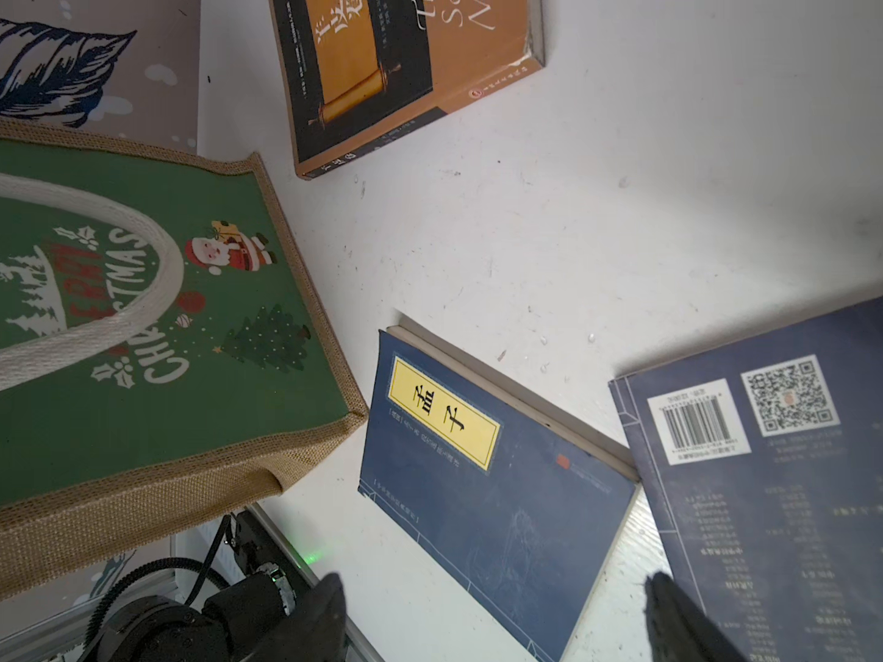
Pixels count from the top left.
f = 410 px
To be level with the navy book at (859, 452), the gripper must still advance 0.054 m.
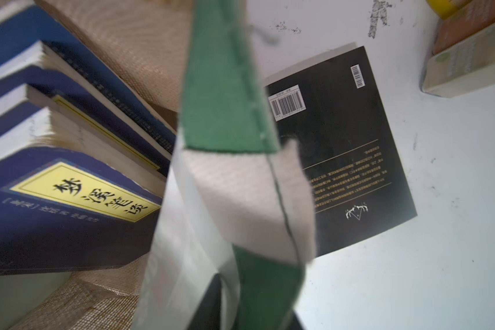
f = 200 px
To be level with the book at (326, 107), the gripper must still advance 0.183 m.
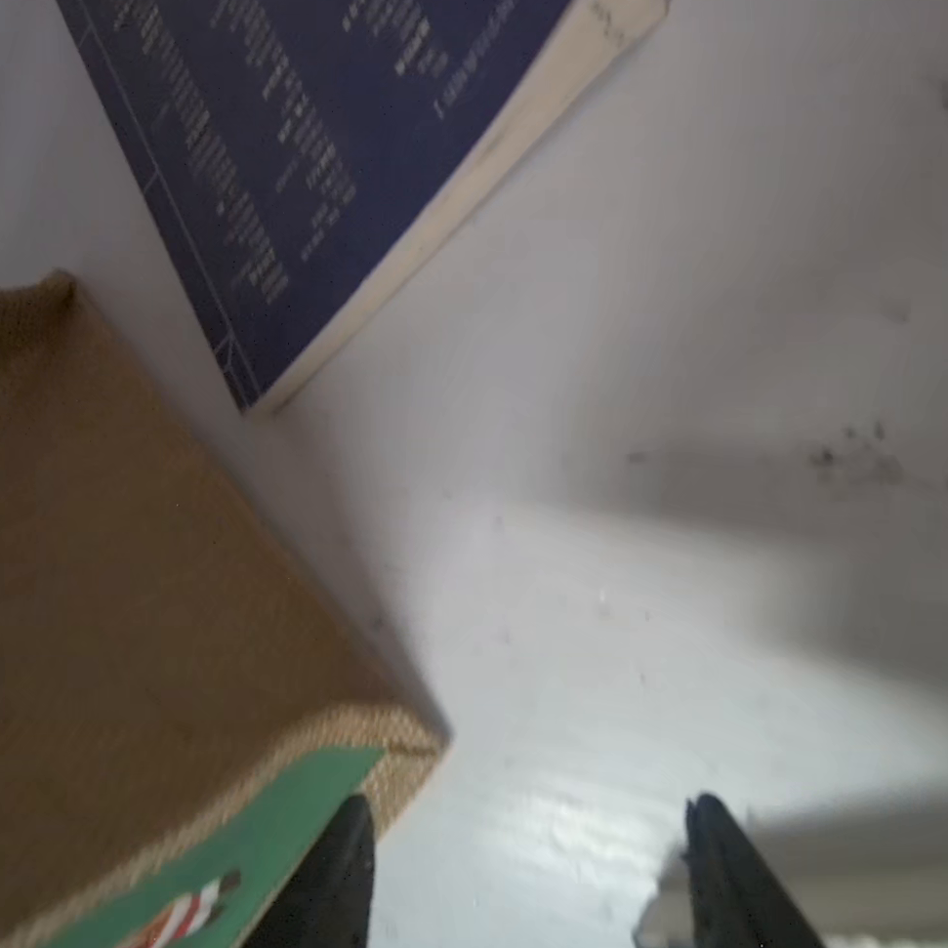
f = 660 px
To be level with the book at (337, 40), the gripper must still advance 0.097 m.
